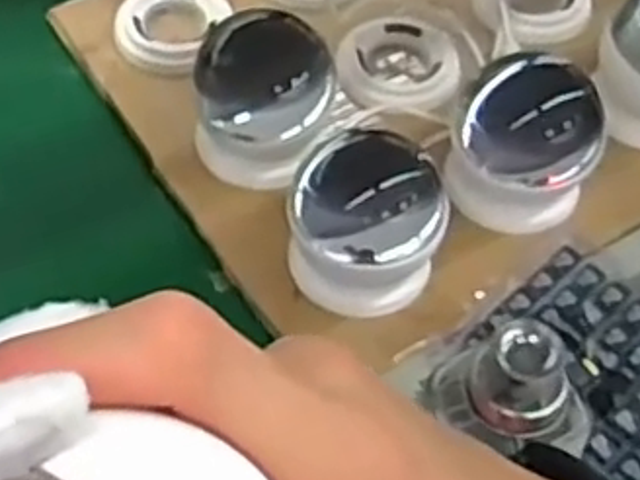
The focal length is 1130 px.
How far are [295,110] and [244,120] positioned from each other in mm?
30

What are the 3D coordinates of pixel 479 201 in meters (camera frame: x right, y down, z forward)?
(0.086, -0.021, 0.623)

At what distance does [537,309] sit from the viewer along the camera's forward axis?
58.6 centimetres

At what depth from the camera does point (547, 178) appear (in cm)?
57.4

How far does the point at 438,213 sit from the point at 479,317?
0.07 m

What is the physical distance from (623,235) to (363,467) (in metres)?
0.45

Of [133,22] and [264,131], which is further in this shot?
[133,22]

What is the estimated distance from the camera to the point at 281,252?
59.9 cm

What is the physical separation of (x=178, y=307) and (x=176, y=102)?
48.1 cm

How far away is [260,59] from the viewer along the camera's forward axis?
59.9 centimetres

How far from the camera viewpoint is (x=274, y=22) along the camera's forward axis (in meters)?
0.61

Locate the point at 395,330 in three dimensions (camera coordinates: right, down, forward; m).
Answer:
(0.038, 0.047, 0.581)

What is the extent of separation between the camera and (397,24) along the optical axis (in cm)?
70.1

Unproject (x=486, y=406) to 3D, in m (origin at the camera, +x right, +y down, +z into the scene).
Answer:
(0.066, 0.066, 0.451)

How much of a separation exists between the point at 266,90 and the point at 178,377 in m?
0.42

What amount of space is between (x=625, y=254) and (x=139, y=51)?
1.003ft

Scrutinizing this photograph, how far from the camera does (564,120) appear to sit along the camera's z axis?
588 millimetres

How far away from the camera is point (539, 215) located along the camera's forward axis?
61.7 cm

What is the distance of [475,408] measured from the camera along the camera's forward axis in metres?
0.45
